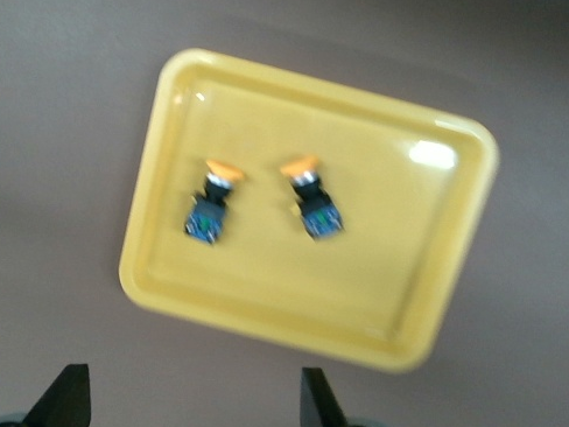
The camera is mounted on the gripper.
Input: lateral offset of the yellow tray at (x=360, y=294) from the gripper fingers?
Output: Close to 15.8 cm to the right.
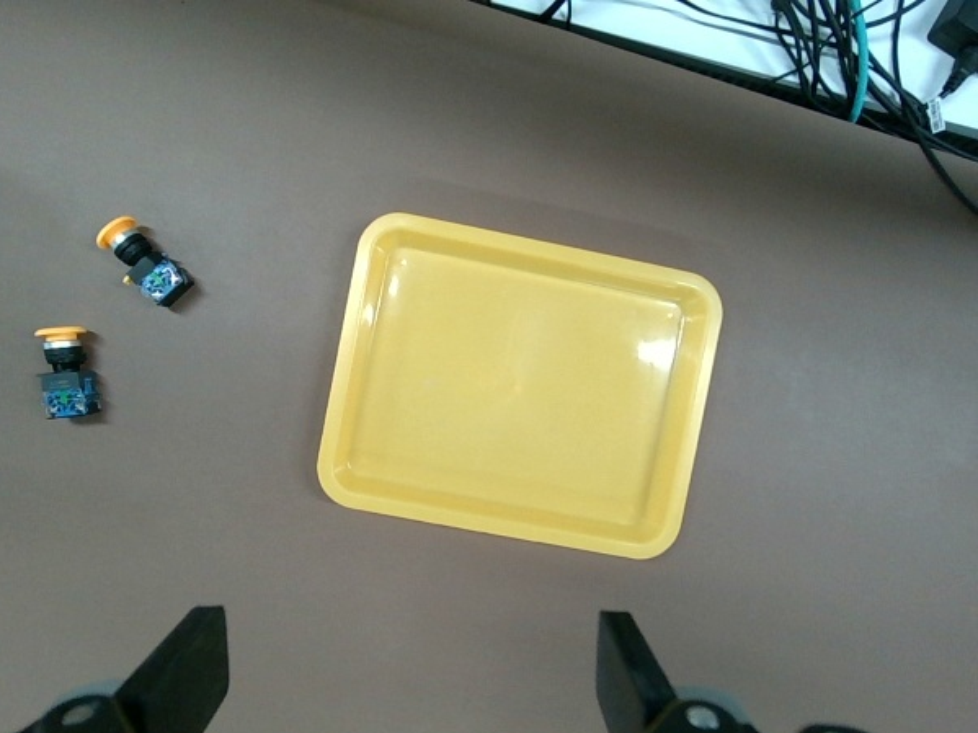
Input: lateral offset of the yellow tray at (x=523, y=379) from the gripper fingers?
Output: Close to 7.4 cm to the right.
